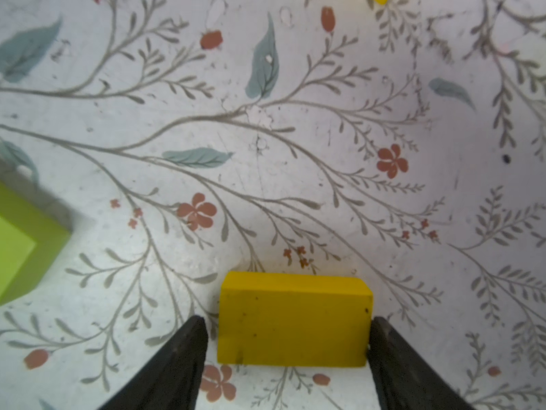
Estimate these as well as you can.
pixel 293,138 distance from lens: 10 cm
pixel 405,176 distance from lens: 10 cm
pixel 500,26 distance from lens: 9 cm
pixel 25,62 distance from lens: 10 cm
pixel 441,161 distance from lens: 10 cm
pixel 29,63 distance from lens: 10 cm
depth to pixel 294,395: 11 cm
est. distance pixel 293,138 to pixel 441,161: 7 cm
